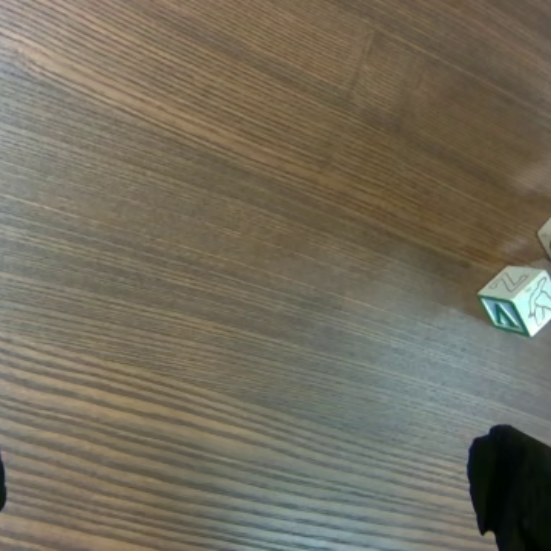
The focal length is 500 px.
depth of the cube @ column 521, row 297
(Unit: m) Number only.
0.289
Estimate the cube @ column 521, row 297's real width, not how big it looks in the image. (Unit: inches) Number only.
1.7
